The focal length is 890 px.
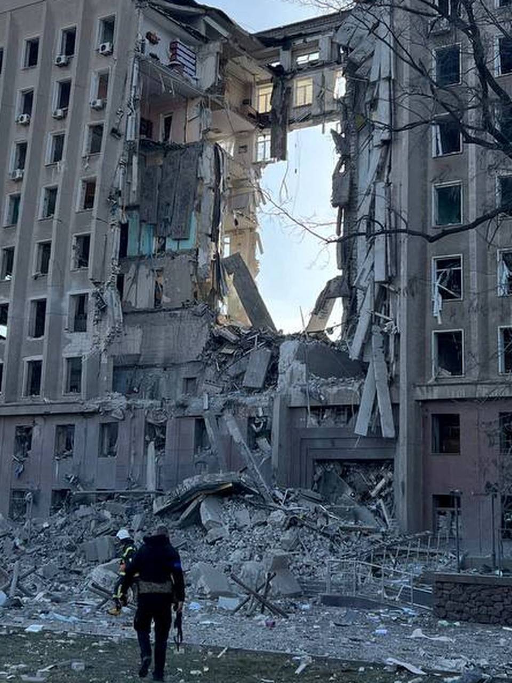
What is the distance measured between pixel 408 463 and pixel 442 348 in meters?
4.17

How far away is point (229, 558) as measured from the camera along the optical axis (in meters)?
24.6

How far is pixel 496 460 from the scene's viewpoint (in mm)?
27828

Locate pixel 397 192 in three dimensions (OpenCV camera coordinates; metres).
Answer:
(5.00, -5.24, 31.48)

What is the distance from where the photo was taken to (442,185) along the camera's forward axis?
1221 inches

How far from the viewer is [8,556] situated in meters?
29.0

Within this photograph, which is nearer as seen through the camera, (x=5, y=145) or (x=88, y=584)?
(x=88, y=584)

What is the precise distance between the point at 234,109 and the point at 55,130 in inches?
362

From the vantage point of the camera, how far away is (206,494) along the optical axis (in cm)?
2803

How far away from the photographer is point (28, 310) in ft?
131

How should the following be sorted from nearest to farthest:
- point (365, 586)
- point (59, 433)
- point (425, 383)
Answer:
1. point (365, 586)
2. point (425, 383)
3. point (59, 433)

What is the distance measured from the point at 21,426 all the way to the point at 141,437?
672cm

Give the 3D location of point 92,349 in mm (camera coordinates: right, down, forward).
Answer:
(-7001, 331, 38188)

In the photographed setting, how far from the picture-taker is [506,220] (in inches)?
1152

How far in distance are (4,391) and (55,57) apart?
1592cm

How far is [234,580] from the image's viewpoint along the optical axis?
63.2 feet

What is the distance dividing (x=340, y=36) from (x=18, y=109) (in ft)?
52.0

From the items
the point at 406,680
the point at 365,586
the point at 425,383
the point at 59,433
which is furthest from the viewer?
the point at 59,433

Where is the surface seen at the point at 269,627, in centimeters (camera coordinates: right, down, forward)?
(24, 527, 1642)

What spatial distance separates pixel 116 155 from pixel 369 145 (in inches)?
477

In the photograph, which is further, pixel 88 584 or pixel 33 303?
pixel 33 303

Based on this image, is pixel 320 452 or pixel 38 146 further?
pixel 38 146

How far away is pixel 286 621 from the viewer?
17.1 meters
